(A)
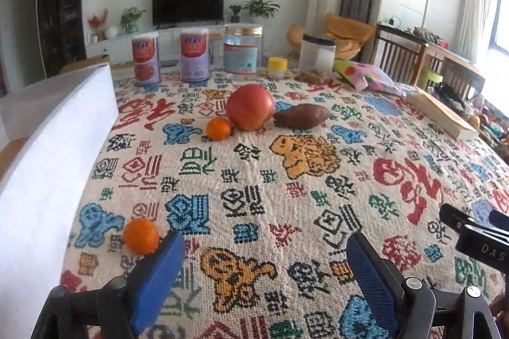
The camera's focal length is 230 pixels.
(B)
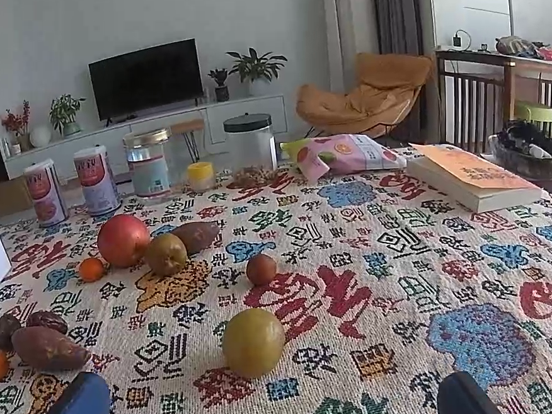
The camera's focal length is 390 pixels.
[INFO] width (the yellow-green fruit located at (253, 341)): 4.7 cm
